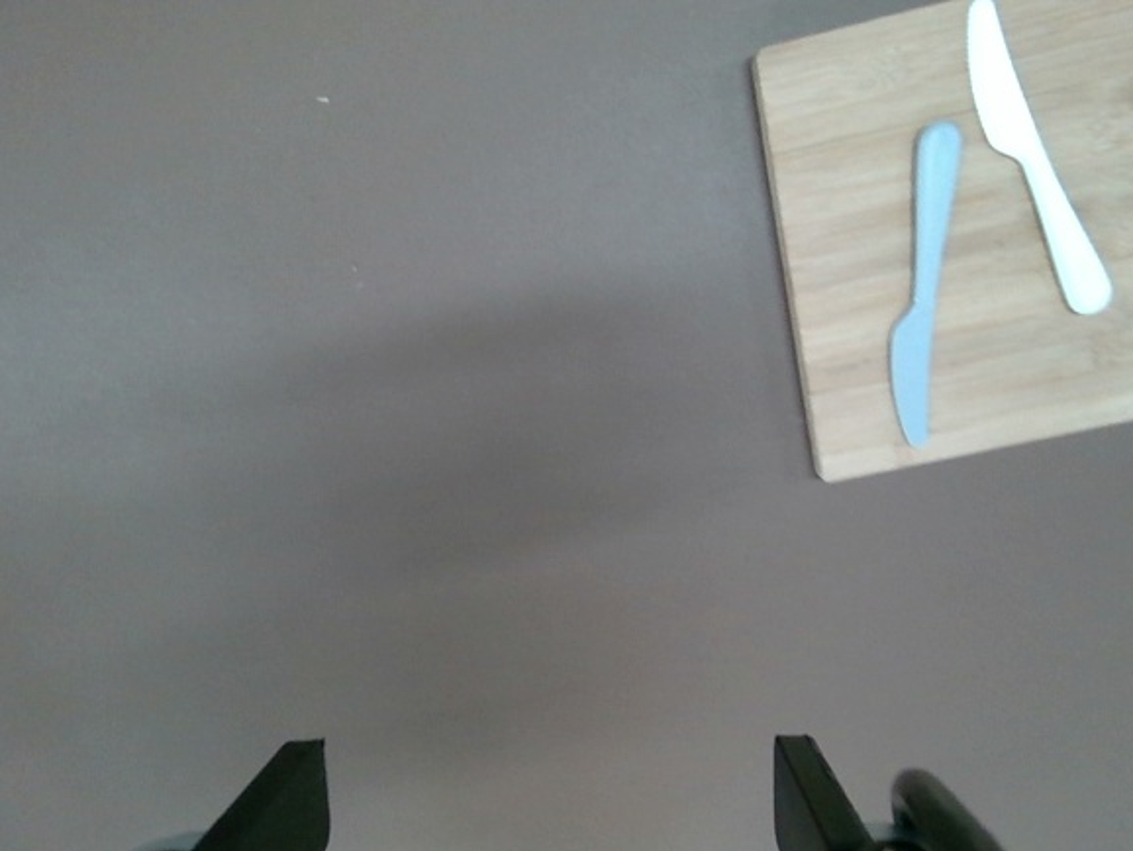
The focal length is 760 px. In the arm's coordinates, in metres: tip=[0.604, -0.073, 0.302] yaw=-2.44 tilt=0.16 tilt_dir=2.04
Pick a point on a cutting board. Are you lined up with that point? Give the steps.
Cutting board: at (988, 257)
Spot straight below the gripper: (595, 437)
Offset right in the image ~ 0.216 m
Offset up in the image ~ 0.101 m
Image right, in the arm's axes = (cos(yaw), sin(yaw)) = (cos(-2.44), sin(-2.44)) = (-0.764, -0.645)
Image up, in the arm's axes = (-sin(yaw), cos(yaw)) = (0.645, -0.764)
Move = offset right * image right + offset up * image up = 0.216 * (-0.764, -0.645) + 0.101 * (0.645, -0.764) = (-0.100, -0.216) m
Target = tip + move = (0.604, -0.073) + (-0.100, -0.216) = (0.504, -0.289) m
Length of the move = sqrt((-0.100)**2 + (-0.216)**2) = 0.238 m
Lined up (within 0.02 m)? 0.238 >= 0.02, so no
